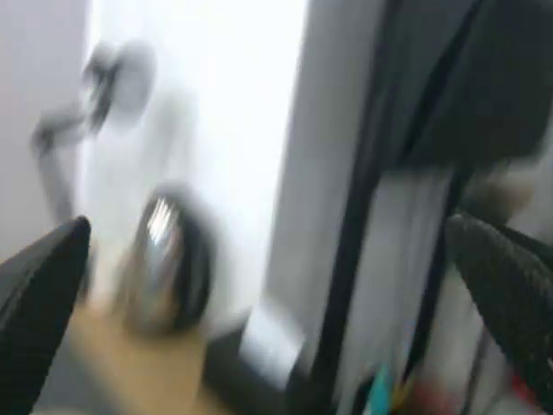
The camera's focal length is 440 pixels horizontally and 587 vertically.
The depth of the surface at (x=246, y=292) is 926 mm.
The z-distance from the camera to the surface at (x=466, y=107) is 904 mm.
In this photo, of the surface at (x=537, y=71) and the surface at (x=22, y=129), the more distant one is the surface at (x=22, y=129).
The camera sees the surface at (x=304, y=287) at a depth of 972 mm.
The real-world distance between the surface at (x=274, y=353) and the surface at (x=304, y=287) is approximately 197 mm.
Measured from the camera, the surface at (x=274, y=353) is 797 mm away.
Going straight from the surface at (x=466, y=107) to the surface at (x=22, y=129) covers 1212 mm.
